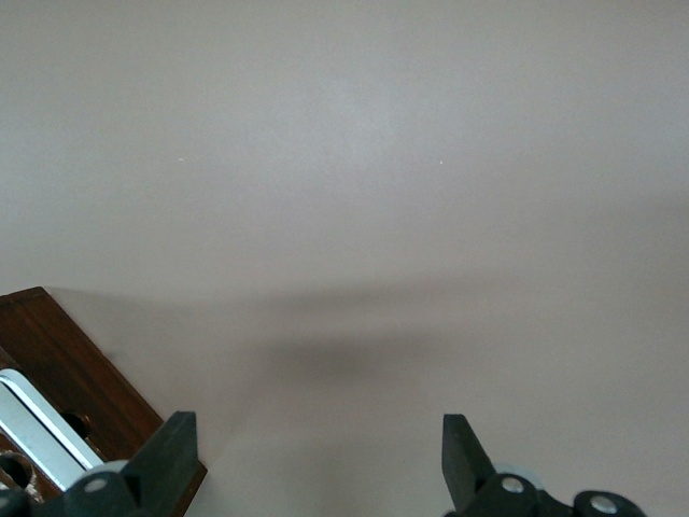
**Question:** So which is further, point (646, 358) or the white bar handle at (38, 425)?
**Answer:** point (646, 358)

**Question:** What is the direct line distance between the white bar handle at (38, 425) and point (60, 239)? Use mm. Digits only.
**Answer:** 248

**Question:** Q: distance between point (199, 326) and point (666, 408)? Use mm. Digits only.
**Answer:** 667

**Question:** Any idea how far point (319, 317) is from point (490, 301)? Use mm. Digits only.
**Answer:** 232

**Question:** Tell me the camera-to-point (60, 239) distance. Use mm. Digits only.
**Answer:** 557

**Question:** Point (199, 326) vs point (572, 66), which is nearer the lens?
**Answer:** point (572, 66)

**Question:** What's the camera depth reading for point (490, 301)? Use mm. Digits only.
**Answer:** 561

